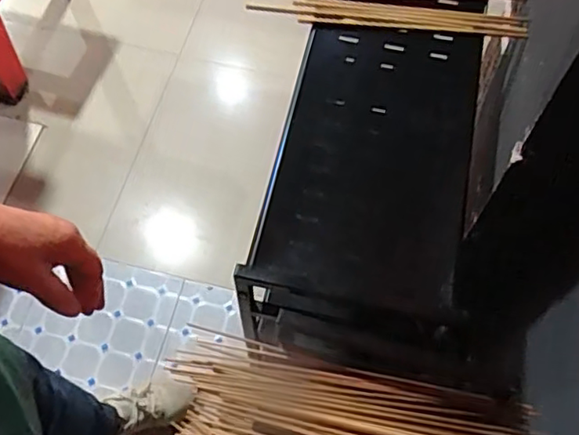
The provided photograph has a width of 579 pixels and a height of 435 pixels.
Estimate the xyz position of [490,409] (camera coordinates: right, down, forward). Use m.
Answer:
(0.189, 0.181, 0.569)

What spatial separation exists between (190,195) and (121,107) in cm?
26.3

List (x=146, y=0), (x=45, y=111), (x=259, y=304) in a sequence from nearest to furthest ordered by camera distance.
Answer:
(x=259, y=304)
(x=45, y=111)
(x=146, y=0)

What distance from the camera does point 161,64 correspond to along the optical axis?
4.897ft

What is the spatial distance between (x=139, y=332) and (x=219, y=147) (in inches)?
20.25

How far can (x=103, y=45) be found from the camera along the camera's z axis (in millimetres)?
1521

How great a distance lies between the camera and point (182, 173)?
1.516m

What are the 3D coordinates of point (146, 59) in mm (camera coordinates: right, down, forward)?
(-346, -383, 1498)

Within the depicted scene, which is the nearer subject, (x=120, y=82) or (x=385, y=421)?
(x=385, y=421)

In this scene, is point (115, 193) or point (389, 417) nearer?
point (389, 417)

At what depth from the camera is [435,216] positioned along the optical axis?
27.24 inches

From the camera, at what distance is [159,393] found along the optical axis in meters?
1.152

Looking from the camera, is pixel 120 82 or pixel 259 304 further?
pixel 120 82

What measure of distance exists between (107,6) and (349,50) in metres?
1.249

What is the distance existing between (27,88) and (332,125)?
3.410 feet

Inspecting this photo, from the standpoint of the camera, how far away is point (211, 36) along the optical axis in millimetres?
1722

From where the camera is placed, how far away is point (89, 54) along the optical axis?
151.3cm

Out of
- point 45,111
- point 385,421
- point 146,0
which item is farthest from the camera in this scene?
point 146,0

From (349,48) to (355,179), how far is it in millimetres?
183

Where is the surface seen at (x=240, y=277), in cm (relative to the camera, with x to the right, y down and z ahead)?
(-4.9, 6.1, 61.0)

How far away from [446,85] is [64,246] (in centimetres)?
50.0

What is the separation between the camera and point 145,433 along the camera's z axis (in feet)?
3.576

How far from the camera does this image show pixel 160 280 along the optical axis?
126.2 cm
